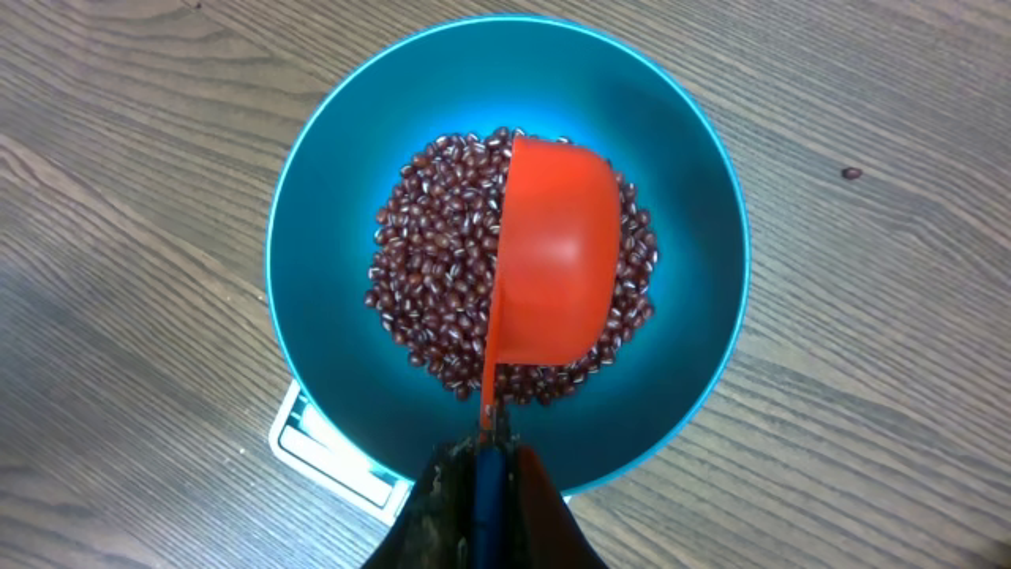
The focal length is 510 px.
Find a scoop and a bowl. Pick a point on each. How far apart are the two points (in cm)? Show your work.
Scoop: pixel (552, 252), depth ≈ 11.8 cm
Bowl: pixel (324, 180), depth ≈ 20.0 cm
Gap across the image ≈ 8.7 cm
Depth gap = 20.0 − 11.8 = 8.2 cm
Straight-line distance = √(gap across the image² + depth gap²) = √(8.7² + 8.2²) = 12.0 cm
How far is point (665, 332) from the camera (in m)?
0.210
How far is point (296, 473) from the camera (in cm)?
28.5
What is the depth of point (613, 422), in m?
0.197
